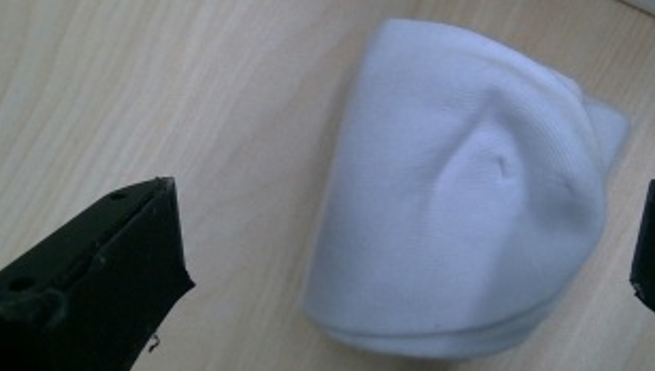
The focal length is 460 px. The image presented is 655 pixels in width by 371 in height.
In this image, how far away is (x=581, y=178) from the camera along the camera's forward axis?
11.2cm

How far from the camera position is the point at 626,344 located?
14.7 centimetres

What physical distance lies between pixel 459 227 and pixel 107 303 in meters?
0.085

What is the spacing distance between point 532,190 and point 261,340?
107 mm

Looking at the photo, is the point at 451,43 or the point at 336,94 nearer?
the point at 451,43

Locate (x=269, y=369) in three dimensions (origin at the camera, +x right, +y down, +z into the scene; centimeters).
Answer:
(-2.0, 6.5, 16.8)

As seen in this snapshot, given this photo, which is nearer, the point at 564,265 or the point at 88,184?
the point at 564,265

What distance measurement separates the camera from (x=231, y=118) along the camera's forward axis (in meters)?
0.176

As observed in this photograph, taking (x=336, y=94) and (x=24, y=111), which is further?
(x=24, y=111)

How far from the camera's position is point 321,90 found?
0.170 meters

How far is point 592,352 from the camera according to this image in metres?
0.149

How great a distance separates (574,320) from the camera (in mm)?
150

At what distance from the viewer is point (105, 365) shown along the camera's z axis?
70 millimetres

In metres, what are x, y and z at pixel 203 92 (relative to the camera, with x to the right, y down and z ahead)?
(-0.046, -0.035, 0.178)

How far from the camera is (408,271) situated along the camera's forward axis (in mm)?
121

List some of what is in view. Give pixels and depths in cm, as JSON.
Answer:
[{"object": "counter", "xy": [73, 52], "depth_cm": 18.9}, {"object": "folded white cloth", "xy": [461, 203], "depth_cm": 12.2}]

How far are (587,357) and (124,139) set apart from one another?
0.602 feet

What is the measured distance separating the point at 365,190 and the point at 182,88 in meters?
0.095
